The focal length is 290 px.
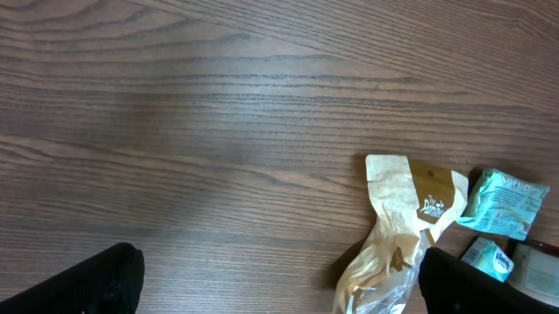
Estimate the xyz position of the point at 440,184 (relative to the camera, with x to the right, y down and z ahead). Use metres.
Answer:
(0.166, 0.028, 0.298)

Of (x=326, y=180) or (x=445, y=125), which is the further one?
(x=445, y=125)

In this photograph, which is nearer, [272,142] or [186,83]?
[186,83]

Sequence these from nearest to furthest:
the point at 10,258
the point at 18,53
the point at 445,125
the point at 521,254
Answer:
1. the point at 18,53
2. the point at 10,258
3. the point at 445,125
4. the point at 521,254

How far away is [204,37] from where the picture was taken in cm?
25.1

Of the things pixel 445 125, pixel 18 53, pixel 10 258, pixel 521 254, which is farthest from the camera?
pixel 521 254

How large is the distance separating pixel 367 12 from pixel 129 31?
8.59 inches

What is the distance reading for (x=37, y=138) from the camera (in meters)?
0.23

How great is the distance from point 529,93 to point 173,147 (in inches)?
16.39

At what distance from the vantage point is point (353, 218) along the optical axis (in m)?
0.32

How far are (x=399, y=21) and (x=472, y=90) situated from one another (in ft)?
0.40

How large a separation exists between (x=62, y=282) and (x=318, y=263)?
288 millimetres

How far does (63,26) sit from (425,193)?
34.6cm

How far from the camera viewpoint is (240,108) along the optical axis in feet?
0.89

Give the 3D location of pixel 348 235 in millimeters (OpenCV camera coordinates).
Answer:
(78, 88, 325)

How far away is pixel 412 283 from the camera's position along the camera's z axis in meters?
0.31

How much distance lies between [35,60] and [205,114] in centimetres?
13.6

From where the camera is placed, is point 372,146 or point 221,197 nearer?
point 221,197

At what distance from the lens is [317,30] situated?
27.4 centimetres

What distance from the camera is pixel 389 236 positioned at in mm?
286

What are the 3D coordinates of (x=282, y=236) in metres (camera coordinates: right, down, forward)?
(0.003, 0.084, 0.306)

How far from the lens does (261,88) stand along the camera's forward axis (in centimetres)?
27.2

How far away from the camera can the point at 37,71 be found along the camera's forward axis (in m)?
0.23
